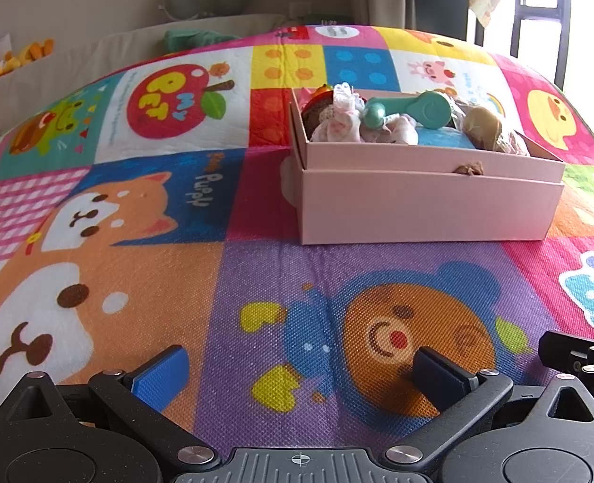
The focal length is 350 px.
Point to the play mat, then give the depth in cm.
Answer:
[108,285], 19.2 cm

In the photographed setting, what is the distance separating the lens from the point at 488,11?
1.115 meters

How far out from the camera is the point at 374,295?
0.616ft

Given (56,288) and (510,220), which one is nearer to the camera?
(56,288)

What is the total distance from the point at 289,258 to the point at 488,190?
5.45 inches

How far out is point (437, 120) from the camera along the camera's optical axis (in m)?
0.249

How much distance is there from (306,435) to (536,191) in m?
0.219

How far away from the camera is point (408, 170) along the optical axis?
0.660 feet

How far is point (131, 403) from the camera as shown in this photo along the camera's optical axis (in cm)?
7.3

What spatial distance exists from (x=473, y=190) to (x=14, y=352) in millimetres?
294

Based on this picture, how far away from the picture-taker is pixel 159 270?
0.671 ft

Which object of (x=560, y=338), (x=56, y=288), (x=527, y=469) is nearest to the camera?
(x=527, y=469)

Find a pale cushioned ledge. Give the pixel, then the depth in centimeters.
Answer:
[76, 61], 95.6 centimeters

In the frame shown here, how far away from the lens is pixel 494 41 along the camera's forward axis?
2.605 m

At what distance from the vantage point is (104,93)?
423 millimetres

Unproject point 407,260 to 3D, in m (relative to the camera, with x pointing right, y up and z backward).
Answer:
(0.068, -0.011, -0.213)

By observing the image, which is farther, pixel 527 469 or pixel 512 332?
pixel 512 332

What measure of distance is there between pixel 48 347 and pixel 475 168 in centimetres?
26.9

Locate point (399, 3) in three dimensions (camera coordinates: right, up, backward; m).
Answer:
(0.247, 0.591, -0.703)
